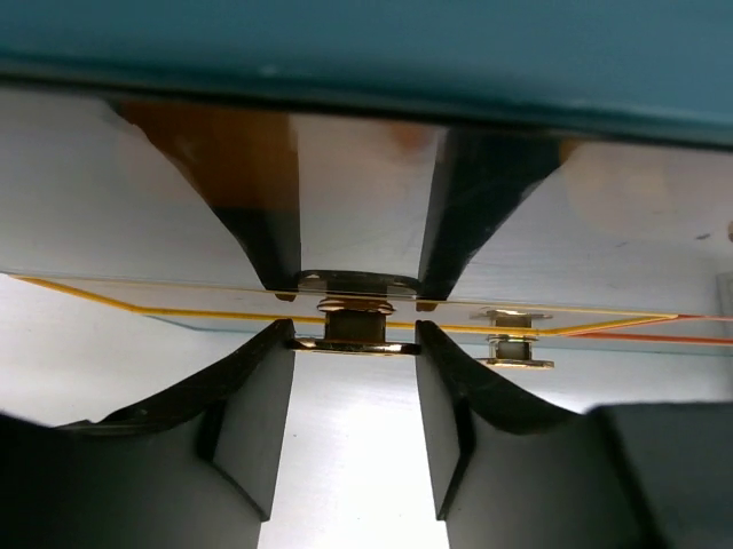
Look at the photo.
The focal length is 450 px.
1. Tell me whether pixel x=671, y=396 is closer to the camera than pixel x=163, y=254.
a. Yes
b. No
b
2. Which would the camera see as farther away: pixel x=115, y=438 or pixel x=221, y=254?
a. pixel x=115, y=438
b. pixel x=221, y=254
b
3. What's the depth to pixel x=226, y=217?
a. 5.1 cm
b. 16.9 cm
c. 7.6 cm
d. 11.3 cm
c
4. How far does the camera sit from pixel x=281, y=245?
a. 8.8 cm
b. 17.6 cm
a
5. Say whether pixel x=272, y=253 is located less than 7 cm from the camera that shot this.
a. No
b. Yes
a
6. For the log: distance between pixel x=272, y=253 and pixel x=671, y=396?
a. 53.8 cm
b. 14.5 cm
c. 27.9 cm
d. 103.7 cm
c
